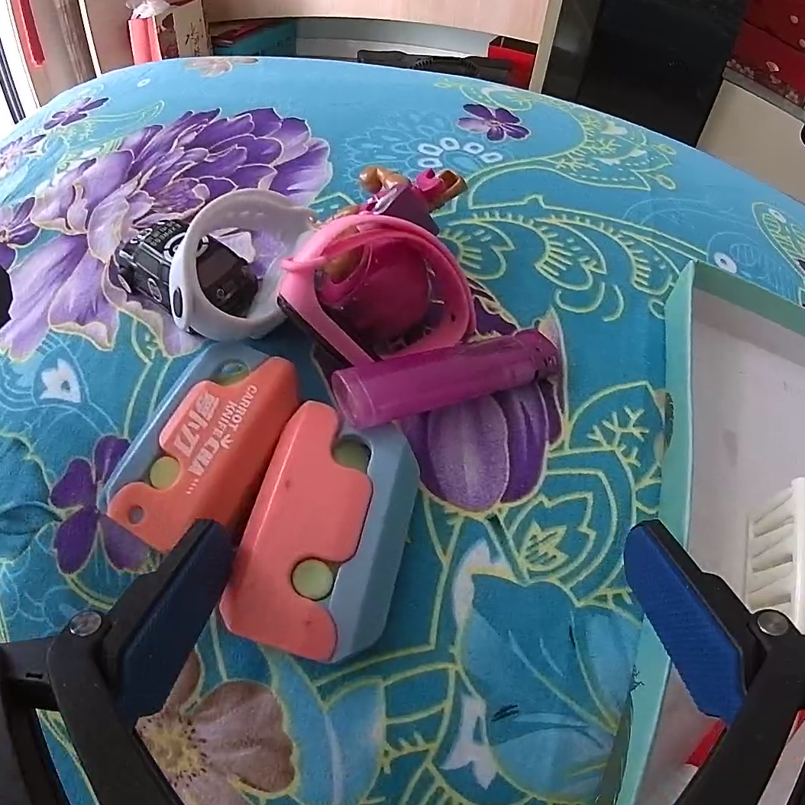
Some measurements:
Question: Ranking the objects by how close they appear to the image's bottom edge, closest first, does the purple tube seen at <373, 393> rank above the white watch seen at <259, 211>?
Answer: yes

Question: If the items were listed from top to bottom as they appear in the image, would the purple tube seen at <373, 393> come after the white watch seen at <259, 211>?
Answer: yes

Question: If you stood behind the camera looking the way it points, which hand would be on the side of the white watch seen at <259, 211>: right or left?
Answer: left

